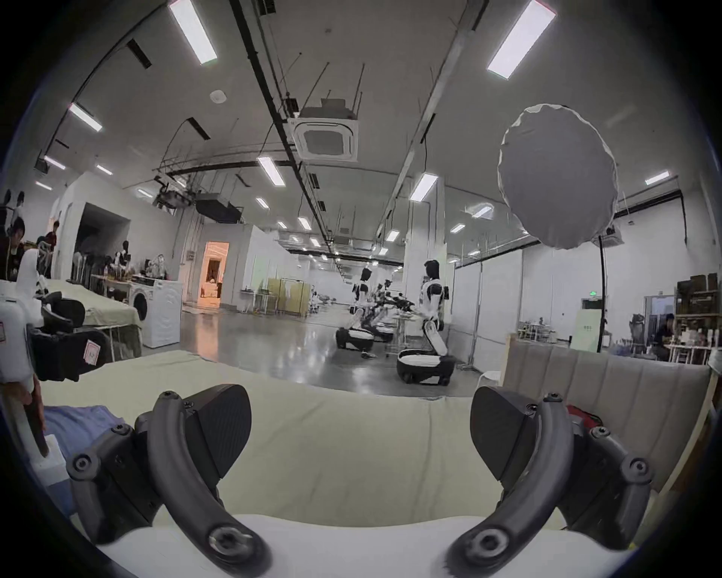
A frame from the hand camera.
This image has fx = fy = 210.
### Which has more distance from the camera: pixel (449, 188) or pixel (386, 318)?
pixel (449, 188)

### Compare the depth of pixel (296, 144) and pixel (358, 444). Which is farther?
pixel (296, 144)

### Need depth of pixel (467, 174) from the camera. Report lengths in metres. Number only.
5.31

